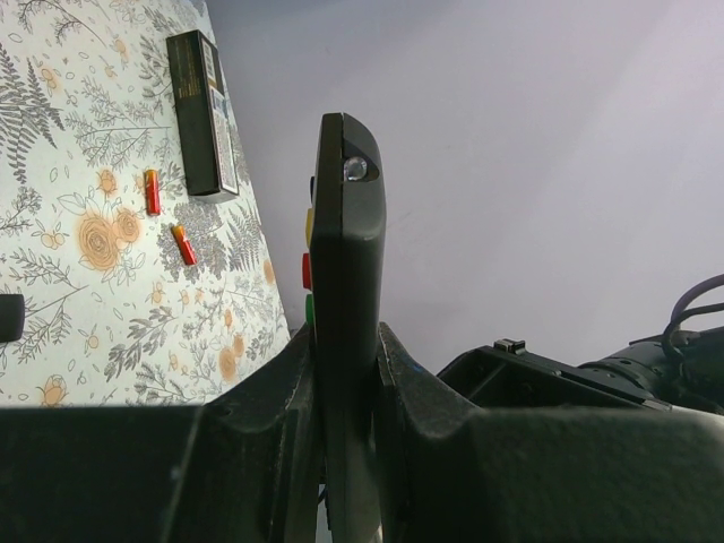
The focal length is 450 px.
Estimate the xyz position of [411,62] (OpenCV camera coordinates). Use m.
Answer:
(0.087, -0.319, 0.661)

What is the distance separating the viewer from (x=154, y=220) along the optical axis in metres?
0.415

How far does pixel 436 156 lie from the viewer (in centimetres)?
69.4

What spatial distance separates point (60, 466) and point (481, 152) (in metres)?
0.719

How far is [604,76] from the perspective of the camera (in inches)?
25.03

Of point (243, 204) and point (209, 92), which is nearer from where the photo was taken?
point (209, 92)

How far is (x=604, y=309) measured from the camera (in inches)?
28.65

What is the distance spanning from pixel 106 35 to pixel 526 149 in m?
0.563

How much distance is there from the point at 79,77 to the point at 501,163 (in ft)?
1.839

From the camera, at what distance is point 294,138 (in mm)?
708

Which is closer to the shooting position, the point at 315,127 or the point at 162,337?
the point at 162,337

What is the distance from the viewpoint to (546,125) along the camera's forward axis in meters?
0.663

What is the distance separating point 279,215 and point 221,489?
724mm

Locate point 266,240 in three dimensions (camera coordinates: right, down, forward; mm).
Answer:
(-148, -60, 756)

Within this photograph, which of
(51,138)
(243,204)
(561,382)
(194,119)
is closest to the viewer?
(561,382)

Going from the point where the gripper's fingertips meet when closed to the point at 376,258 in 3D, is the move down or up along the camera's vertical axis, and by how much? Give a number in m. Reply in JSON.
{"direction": "up", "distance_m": 0.021}

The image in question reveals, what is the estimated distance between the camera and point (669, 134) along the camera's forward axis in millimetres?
645

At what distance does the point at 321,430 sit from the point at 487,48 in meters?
0.687

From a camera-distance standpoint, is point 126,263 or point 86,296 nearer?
point 86,296

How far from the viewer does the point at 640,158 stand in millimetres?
659

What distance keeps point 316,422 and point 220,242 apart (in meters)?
0.485

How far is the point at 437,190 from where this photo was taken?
707mm

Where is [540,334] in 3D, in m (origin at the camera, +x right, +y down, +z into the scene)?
(0.318, 0.100, 0.752)

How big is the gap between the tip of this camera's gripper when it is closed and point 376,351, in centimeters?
5.1

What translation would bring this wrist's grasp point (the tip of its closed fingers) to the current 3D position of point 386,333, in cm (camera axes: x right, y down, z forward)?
(1.1, -0.2, -2.3)

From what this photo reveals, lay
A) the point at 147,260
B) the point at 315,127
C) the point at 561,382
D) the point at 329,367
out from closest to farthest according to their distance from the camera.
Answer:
the point at 329,367 < the point at 561,382 < the point at 147,260 < the point at 315,127

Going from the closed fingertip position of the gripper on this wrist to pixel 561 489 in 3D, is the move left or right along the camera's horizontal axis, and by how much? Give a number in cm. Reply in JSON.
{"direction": "right", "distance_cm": 1.6}
